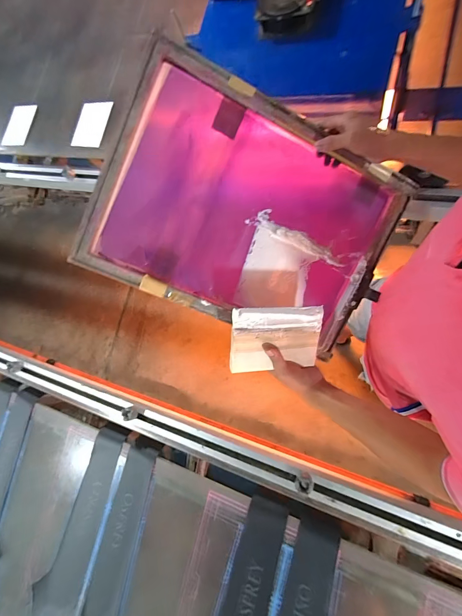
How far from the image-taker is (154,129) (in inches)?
20.68

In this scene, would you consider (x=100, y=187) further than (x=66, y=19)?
No

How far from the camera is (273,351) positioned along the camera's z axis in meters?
0.530

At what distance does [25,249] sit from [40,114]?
47.39 inches

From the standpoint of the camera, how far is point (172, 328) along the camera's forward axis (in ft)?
5.501

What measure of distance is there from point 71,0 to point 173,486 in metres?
1.900

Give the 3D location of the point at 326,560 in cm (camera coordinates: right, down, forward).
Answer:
(20.2, 53.1, 64.4)

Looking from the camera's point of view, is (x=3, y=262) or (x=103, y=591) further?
(x=3, y=262)

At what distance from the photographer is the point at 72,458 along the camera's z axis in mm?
921

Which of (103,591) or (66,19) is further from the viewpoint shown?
(66,19)

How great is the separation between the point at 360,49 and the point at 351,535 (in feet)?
3.465

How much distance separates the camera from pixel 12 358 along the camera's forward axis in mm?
1039

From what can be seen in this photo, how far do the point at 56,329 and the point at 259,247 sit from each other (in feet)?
6.029

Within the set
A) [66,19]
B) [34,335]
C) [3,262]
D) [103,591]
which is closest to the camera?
[103,591]

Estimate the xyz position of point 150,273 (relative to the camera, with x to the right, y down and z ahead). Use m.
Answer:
(-0.155, -0.067, 0.591)

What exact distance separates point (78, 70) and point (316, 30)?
1022mm

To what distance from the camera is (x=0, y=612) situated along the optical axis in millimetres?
897

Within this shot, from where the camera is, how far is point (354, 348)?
135.0cm

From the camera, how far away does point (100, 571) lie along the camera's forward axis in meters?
0.822

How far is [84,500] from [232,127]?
40.70 inches

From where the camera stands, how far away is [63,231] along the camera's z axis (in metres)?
2.024

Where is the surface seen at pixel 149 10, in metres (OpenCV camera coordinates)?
(-0.313, -1.138, 1.172)

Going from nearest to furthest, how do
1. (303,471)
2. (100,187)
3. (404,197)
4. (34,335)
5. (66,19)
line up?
(100,187), (404,197), (303,471), (66,19), (34,335)
